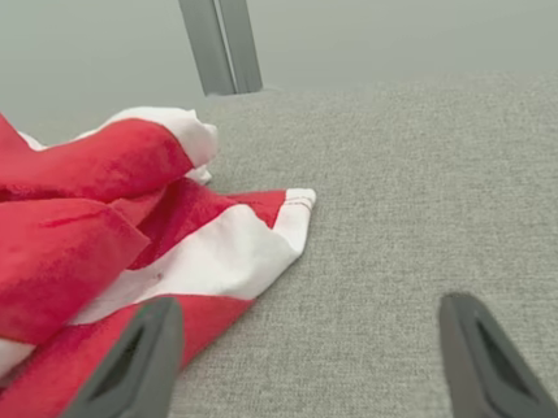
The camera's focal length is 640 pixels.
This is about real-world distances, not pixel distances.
What distance is there between pixel (51, 355) and pixel (171, 3)? Answer in a sentence. Answer: distance from pixel (51, 355) to pixel (171, 3) is roughly 61.7 centimetres
Pixel (172, 138) or pixel (275, 21): which one is nearer the camera? Answer in a sentence. Answer: Between pixel (275, 21) and pixel (172, 138), the nearer to the camera turns out to be pixel (172, 138).
Which of pixel (251, 177) and pixel (51, 355) is at the front, depth-wise? Answer in a sentence. Answer: Of pixel (251, 177) and pixel (51, 355), nearest the camera position is pixel (51, 355).
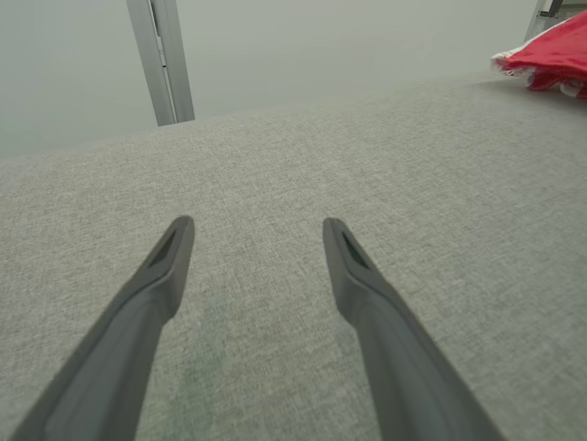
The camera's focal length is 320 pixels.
What distance is there between pixel (261, 78) and pixel (306, 131)? Answer in a sentence. Answer: distance from pixel (261, 78) to pixel (306, 131) is roughly 43.5 centimetres
Pixel (306, 131) or pixel (299, 424): which one is nearer the camera? Answer in a sentence. Answer: Between pixel (299, 424) and pixel (306, 131), the nearer to the camera turns out to be pixel (299, 424).
Which of pixel (480, 120) and pixel (387, 318) is at the front, depth-wise? Answer in a sentence. Answer: Of pixel (480, 120) and pixel (387, 318), nearest the camera position is pixel (387, 318).
